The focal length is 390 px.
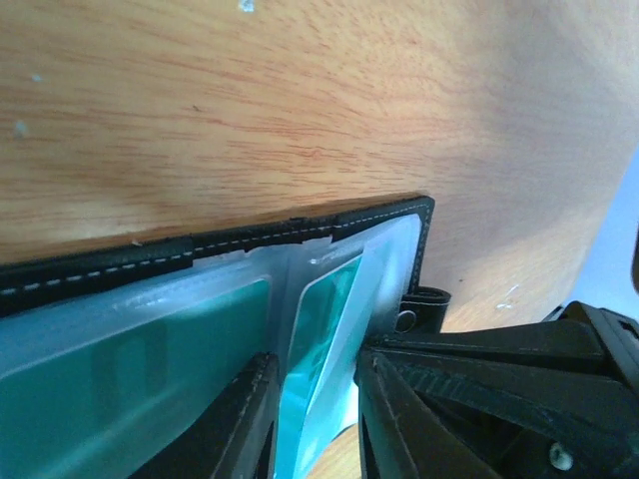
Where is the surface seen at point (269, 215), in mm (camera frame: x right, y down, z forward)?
(-12, -5, 96)

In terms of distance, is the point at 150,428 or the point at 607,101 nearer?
the point at 150,428

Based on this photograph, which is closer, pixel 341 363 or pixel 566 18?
pixel 341 363

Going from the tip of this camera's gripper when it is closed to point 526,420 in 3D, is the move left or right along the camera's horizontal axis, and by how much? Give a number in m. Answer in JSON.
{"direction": "right", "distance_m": 0.058}

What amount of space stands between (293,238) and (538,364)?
97mm

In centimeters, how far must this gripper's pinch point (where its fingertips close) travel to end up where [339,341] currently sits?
2.6

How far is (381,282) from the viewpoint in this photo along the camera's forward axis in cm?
13.1

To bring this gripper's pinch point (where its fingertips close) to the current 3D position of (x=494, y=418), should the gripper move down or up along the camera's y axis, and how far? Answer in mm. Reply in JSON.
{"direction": "down", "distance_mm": 32}

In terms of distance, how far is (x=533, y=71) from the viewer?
0.181m

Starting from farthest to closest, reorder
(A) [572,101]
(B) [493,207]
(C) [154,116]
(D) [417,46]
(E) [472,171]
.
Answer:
(A) [572,101], (B) [493,207], (E) [472,171], (D) [417,46], (C) [154,116]

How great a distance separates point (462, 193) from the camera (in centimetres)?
17.3

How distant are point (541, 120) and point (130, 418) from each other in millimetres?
233

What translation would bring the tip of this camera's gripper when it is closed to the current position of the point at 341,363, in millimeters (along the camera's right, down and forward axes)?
(8, 8, 33)

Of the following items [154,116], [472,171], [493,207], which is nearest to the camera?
[154,116]

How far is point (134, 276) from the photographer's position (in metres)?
0.072

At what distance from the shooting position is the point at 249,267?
0.088 meters

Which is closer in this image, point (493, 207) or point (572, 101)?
point (493, 207)

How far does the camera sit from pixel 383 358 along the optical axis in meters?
0.087

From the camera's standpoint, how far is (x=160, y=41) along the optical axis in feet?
0.212

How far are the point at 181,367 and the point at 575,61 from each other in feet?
0.838

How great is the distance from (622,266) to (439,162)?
60.0cm

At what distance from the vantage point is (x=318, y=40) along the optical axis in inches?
3.45

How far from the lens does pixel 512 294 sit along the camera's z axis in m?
0.316

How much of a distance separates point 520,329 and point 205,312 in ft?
0.373

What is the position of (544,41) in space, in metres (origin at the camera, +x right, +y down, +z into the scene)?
(0.105, -0.090, 0.178)

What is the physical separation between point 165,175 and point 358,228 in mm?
60

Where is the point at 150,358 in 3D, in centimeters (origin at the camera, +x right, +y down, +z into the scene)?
(-3.1, 2.3, 7.3)
